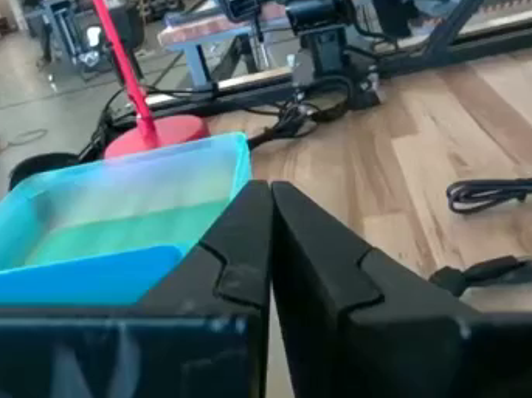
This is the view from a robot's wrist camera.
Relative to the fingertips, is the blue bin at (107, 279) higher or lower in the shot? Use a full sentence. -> In the shot, the blue bin at (107, 279) appears lower than the fingertips.
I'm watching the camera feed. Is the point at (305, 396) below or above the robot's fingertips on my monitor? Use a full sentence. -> In the shot, the point at (305, 396) is below the robot's fingertips.
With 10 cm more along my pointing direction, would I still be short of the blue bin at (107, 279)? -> Yes
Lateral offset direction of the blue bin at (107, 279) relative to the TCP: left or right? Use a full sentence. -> The lateral correction needed for the blue bin at (107, 279) is to the left.
